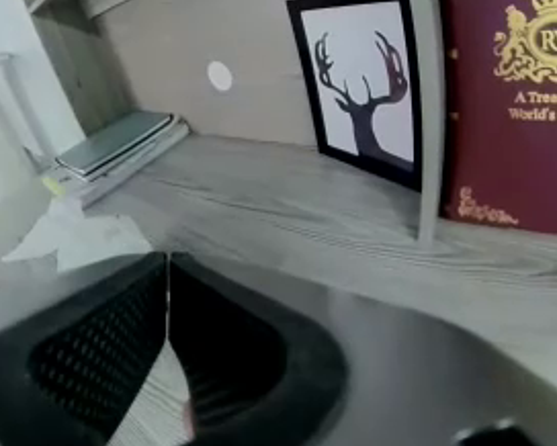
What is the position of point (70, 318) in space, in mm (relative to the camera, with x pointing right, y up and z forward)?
(-47, -27, 67)

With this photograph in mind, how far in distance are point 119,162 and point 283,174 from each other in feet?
0.917

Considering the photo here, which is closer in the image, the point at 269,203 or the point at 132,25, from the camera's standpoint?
the point at 269,203

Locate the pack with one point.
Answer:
(56, 240)

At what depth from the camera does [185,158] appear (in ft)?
1.566

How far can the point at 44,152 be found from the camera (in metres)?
1.432

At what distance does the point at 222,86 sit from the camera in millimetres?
426

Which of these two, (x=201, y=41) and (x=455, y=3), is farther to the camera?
(x=201, y=41)

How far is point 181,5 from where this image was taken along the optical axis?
34.5 cm

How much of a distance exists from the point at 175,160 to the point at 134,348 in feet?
1.391

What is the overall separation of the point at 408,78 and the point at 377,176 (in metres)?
0.123

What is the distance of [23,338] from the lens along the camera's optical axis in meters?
0.056

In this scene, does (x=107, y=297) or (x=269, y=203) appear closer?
(x=107, y=297)

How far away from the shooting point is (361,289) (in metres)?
0.264

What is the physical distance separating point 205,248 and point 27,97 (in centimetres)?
143.5

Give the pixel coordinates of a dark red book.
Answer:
(541,80)

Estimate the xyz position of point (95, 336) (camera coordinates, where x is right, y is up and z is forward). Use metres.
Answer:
(-0.045, -0.033, 0.075)

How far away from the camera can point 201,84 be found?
1.452 ft

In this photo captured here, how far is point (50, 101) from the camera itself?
0.912 meters
